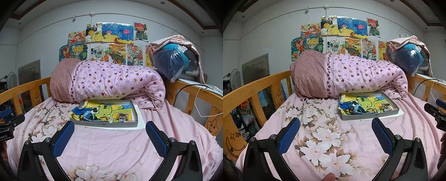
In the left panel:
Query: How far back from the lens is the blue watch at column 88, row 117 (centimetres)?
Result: It's 44.7 cm away.
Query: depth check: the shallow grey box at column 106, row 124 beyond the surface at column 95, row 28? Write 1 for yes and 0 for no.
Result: 0
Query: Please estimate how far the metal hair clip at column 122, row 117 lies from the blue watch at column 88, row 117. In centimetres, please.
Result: About 18.4 cm, straight-line.
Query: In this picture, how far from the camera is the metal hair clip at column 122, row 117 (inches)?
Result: Maybe 16.5 in.
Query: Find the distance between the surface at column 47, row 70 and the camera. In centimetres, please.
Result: 115.9 cm, roughly.
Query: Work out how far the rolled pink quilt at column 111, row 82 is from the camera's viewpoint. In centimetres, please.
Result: The rolled pink quilt at column 111, row 82 sits about 54.8 cm away.
